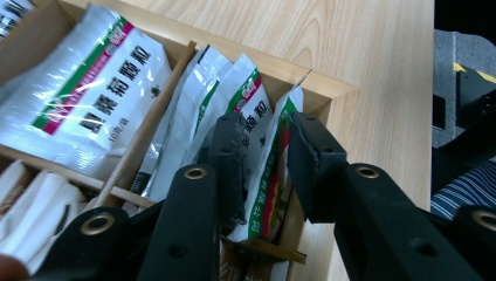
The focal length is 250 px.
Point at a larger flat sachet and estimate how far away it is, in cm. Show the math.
Position in the image: (93, 105)
Opposite edges: (39, 157), (125, 18)
Size in pixels = √((125 − 39)² + (157 − 18)²) = 163 px
Actual size ≈ 6.7 cm
Distance from the camera = focal length × actual size ÷ size in pixels = 250 × 6.7 ÷ 163 = 10.3 cm
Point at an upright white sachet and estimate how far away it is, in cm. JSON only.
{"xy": [269, 176], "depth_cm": 9.2}
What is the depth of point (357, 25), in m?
0.245
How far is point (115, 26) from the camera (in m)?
0.110
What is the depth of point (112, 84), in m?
0.105
